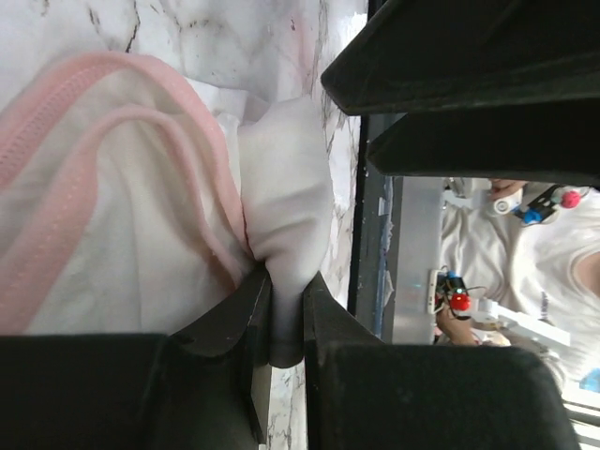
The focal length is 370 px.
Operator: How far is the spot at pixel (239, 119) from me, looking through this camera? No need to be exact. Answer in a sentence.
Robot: The range from the camera to the spot at pixel (239, 119) is 13 cm.
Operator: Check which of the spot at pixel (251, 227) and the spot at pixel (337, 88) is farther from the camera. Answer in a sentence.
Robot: From the camera's viewpoint, the farther of the spot at pixel (251, 227) and the spot at pixel (337, 88) is the spot at pixel (251, 227).
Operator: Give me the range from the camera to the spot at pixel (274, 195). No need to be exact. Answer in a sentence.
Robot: Measured from the camera, the spot at pixel (274, 195) is 12 cm away.
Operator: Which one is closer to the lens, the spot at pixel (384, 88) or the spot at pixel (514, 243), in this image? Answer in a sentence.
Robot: Of the spot at pixel (384, 88) and the spot at pixel (514, 243), the shallower in depth is the spot at pixel (384, 88).
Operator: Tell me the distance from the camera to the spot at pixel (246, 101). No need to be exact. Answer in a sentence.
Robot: From where the picture was taken, the spot at pixel (246, 101) is about 14 cm away.
